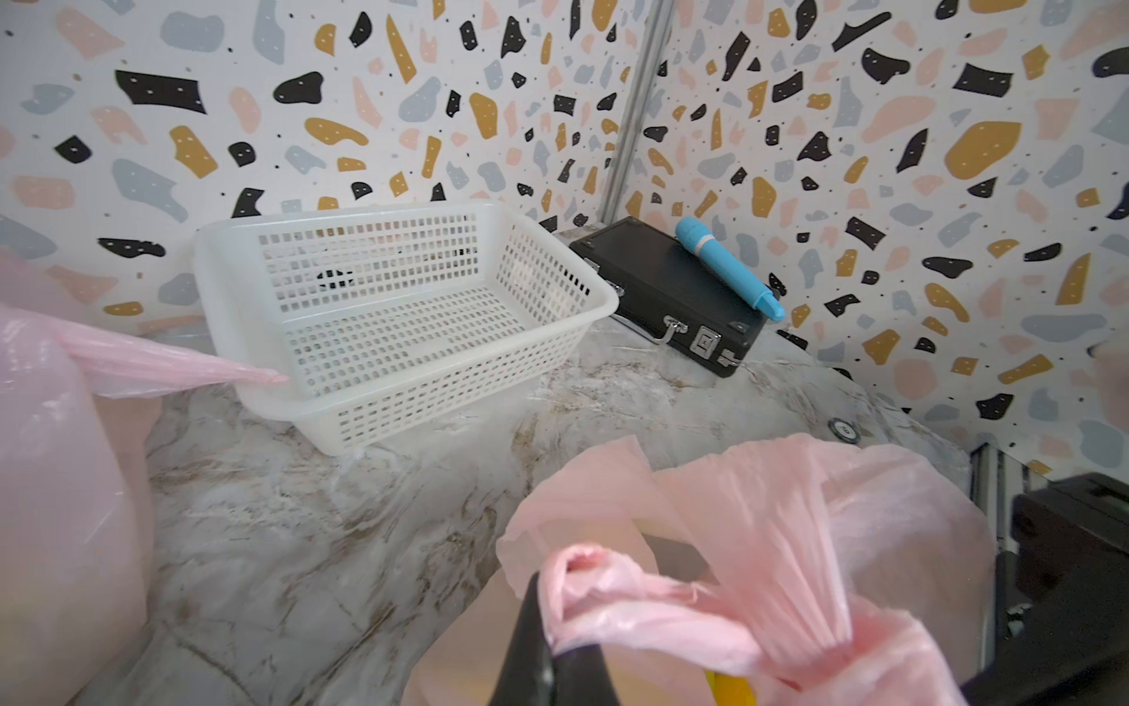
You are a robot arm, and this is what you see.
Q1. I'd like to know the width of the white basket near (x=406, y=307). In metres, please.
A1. roughly 0.331 metres

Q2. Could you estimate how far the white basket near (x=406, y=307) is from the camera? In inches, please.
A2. roughly 19.5 inches

